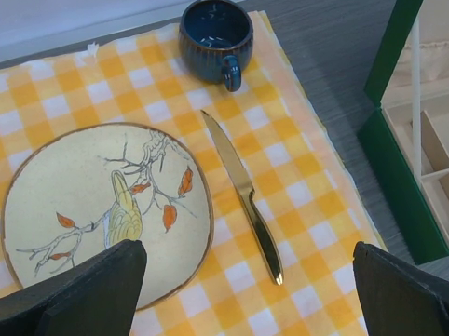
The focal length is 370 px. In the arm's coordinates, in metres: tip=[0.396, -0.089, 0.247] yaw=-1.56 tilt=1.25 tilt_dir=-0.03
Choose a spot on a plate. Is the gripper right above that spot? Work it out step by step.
Plate: pixel (107, 184)
Going straight down, the gripper lands at: (226, 308)
Gap right in the image ≈ -0.125 m
Gap up in the image ≈ 0.120 m
Image right, in the arm's axes = (cos(yaw), sin(yaw)) = (cos(-1.56), sin(-1.56)) = (0.011, -1.000)
Image up, in the arm's axes = (-sin(yaw), cos(yaw)) = (1.000, 0.011)
Move = gap right * image right + gap up * image up = -0.125 * (0.011, -1.000) + 0.120 * (1.000, 0.011) = (0.119, 0.126) m
Goal = tip + move = (0.396, -0.089) + (0.119, 0.126) = (0.515, 0.037) m
Length of the move = sqrt(0.119^2 + 0.126^2) = 0.173 m
Lined up (within 0.02 m)? 0.173 >= 0.02, so no
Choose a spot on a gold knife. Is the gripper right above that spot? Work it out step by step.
Gold knife: pixel (231, 161)
Going straight down, the gripper lands at: (226, 308)
Gap right in the image ≈ 0.003 m
Gap up in the image ≈ 0.158 m
Image right, in the arm's axes = (cos(yaw), sin(yaw)) = (cos(-1.56), sin(-1.56)) = (0.011, -1.000)
Image up, in the arm's axes = (-sin(yaw), cos(yaw)) = (1.000, 0.011)
Move = gap right * image right + gap up * image up = 0.003 * (0.011, -1.000) + 0.158 * (1.000, 0.011) = (0.158, -0.001) m
Goal = tip + move = (0.396, -0.089) + (0.158, -0.001) = (0.554, -0.090) m
Length of the move = sqrt(0.158^2 + (-0.001)^2) = 0.158 m
Lined up (within 0.02 m)? 0.158 >= 0.02, so no
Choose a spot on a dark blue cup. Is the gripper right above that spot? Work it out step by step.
Dark blue cup: pixel (216, 27)
Going straight down, the gripper lands at: (226, 308)
Gap right in the image ≈ -0.020 m
Gap up in the image ≈ 0.317 m
Image right, in the arm's axes = (cos(yaw), sin(yaw)) = (cos(-1.56), sin(-1.56)) = (0.011, -1.000)
Image up, in the arm's axes = (-sin(yaw), cos(yaw)) = (1.000, 0.011)
Move = gap right * image right + gap up * image up = -0.020 * (0.011, -1.000) + 0.317 * (1.000, 0.011) = (0.317, 0.023) m
Goal = tip + move = (0.396, -0.089) + (0.317, 0.023) = (0.713, -0.066) m
Length of the move = sqrt(0.317^2 + 0.023^2) = 0.318 m
Lined up (within 0.02 m)? 0.318 >= 0.02, so no
